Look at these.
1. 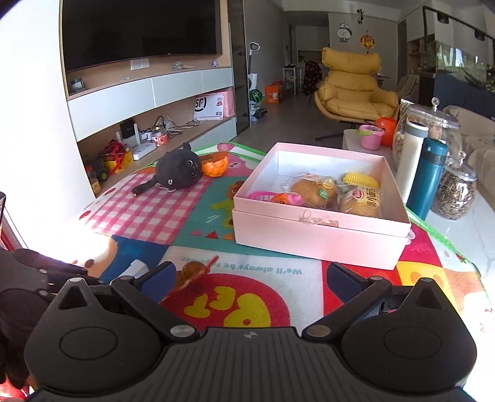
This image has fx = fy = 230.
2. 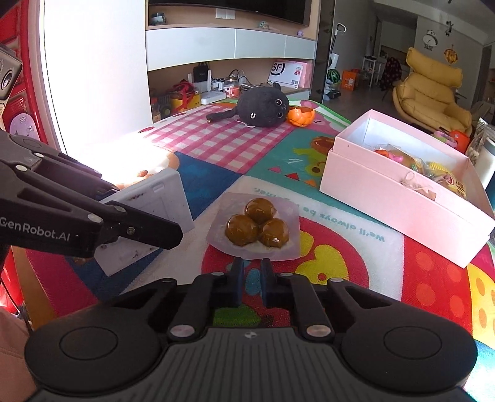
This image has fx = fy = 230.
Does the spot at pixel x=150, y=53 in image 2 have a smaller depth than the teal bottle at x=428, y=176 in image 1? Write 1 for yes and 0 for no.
0
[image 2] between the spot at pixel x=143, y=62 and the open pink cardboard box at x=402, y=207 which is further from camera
the spot at pixel x=143, y=62
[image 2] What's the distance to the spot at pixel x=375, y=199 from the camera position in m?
0.206 m
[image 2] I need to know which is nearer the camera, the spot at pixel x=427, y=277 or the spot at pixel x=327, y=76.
the spot at pixel x=427, y=277
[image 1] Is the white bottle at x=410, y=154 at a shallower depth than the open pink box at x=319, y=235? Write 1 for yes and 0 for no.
0
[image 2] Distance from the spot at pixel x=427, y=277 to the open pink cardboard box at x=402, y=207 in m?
0.073 m
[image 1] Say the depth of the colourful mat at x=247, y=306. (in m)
0.212 m
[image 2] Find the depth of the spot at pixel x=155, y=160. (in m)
0.282 m
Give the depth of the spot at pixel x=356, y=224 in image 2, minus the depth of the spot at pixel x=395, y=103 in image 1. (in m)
-1.265 m
